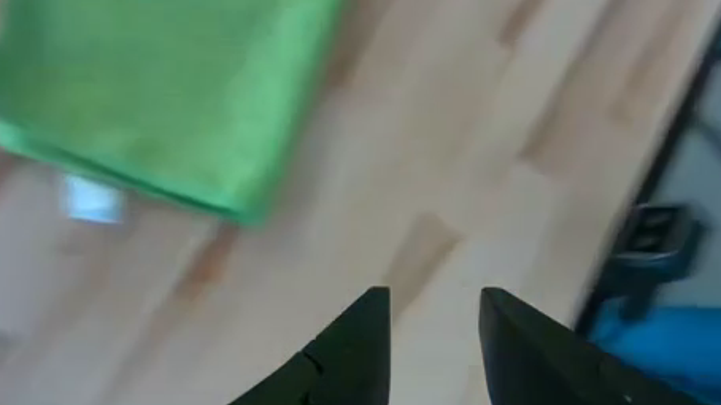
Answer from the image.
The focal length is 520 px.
Quick check: how far is the spot at (680, 119) from the spot at (399, 13) in centimeters? Reply in plain English.
Around 23.9 cm.

Check whether the distance from the camera to the spot at (680, 119) exceeds 90 cm.
no

Estimate depth: the spot at (237, 127). Report lengths in centimeters. Reply in plain English.
It's about 28.7 cm away.

